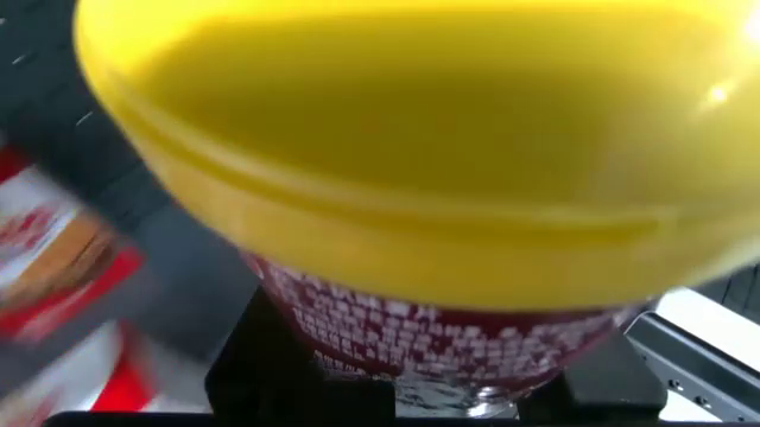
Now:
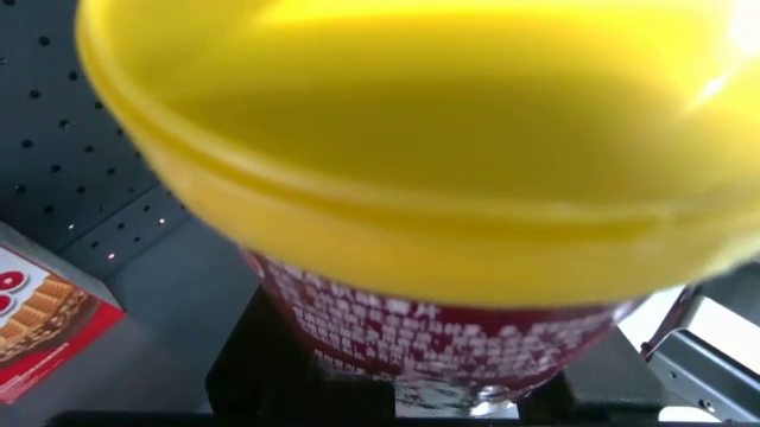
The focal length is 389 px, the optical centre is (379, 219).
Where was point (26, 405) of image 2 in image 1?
[50, 344]
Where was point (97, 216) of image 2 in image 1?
[119, 167]
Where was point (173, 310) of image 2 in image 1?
[189, 261]
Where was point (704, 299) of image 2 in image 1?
hidden
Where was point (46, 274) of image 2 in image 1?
[75, 213]
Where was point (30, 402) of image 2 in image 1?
[53, 342]
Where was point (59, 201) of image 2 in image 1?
[86, 148]
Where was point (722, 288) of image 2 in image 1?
hidden
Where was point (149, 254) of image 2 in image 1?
[164, 210]
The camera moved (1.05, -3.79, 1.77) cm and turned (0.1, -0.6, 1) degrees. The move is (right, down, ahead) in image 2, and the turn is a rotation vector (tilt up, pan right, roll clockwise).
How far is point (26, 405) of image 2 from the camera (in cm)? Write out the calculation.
In image 1: (50, 344)
Lens distortion: small
Without the rotation = (50, 344) rotated by (-0.1, 0.6, -1) degrees = (59, 349)
Shift in y = 349 − 405 = -56 px
Pixels from centre = 349 − 219 = 130 px
Depth = (focal length × move down − pixels from centre × move ahead) ÷ shift = (389 × (-3.79) − 130 × 1.77) ÷ (-56) = (-1474.31 − 230.1) ÷ (-56) = -1704.41 ÷ (-56) = 30.4 cm
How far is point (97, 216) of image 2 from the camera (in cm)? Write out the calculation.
In image 1: (119, 167)
Lens distortion: small
Without the rotation = (119, 167) rotated by (-0.1, 0.6, -1) degrees = (124, 173)
Shift in y = 173 − 216 = -43 px
Pixels from centre = 173 − 219 = -46 px
Depth = (focal length × move down − pixels from centre × move ahead) ÷ shift = (389 × (-3.79) − (-46) × 1.77) ÷ (-43) = (-1474.31 − (-81.42)) ÷ (-43) = -1392.89 ÷ (-43) = 32.4 cm
